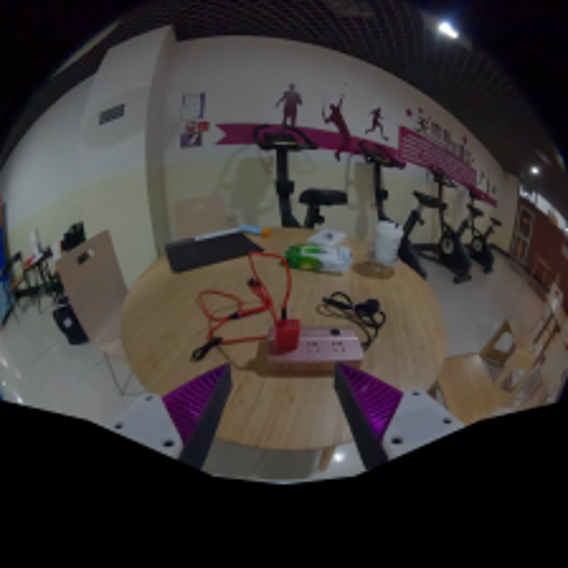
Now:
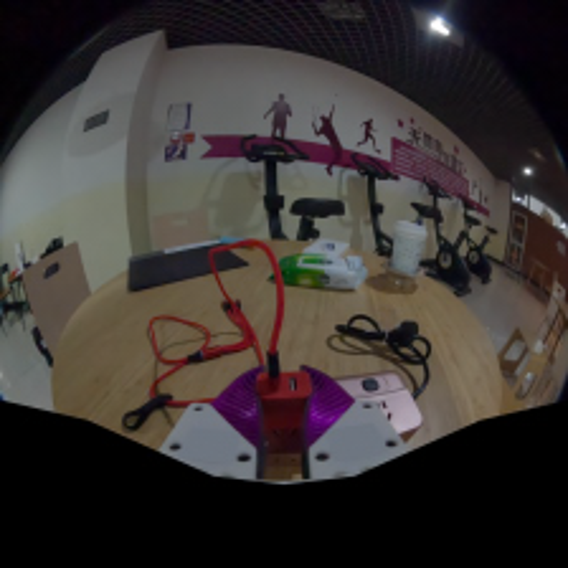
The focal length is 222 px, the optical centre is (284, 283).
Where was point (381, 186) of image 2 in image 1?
[387, 173]
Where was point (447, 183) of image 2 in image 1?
[454, 172]
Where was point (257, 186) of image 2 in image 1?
[269, 171]
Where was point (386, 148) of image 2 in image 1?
[394, 136]
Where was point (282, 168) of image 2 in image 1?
[292, 155]
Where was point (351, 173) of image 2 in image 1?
[358, 160]
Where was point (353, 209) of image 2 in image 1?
[360, 193]
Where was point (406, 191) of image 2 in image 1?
[413, 178]
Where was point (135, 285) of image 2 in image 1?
[177, 267]
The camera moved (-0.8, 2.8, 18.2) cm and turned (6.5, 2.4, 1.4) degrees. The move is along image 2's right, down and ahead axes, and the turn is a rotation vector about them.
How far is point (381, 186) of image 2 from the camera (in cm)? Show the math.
In image 1: (387, 173)
Lens distortion: too large to triangulate
Estimated depth ≈ 229.0 cm
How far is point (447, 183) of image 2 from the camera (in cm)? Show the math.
In image 1: (454, 172)
Lens distortion: too large to triangulate
Estimated depth ≈ 266.2 cm
